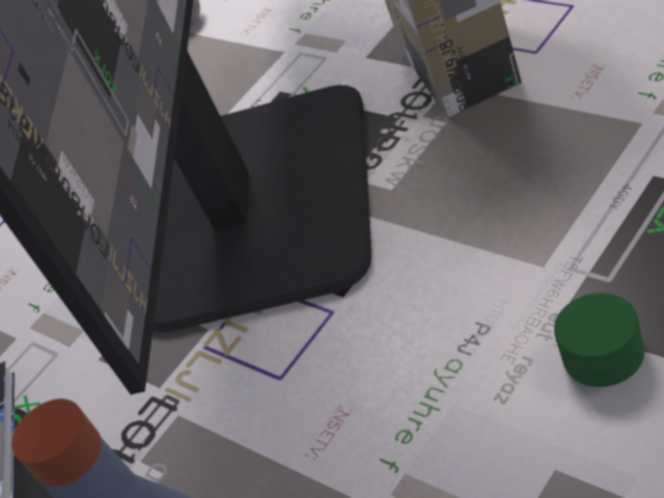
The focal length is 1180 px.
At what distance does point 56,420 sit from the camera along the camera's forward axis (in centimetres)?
46.5

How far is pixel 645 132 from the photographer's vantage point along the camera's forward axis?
0.806 m

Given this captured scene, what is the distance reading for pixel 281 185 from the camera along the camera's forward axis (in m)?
0.876

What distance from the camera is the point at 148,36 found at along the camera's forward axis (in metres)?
0.714

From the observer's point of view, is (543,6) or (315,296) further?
(543,6)

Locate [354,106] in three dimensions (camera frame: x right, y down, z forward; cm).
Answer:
(1.7, -11.0, 91.4)

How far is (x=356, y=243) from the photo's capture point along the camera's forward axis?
2.650 feet

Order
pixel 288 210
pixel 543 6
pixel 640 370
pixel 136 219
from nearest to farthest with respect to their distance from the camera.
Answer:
pixel 136 219, pixel 640 370, pixel 288 210, pixel 543 6

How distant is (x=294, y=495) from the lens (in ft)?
2.272

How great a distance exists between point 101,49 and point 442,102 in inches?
12.41

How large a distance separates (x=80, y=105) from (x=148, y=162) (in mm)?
81

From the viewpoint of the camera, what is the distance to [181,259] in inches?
33.63

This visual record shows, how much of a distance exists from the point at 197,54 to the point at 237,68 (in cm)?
5.5

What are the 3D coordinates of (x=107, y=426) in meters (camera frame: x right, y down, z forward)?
(-0.147, 0.116, 0.778)

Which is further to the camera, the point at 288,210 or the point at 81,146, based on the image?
the point at 288,210

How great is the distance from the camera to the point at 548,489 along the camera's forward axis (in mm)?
641

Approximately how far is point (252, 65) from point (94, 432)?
592 millimetres
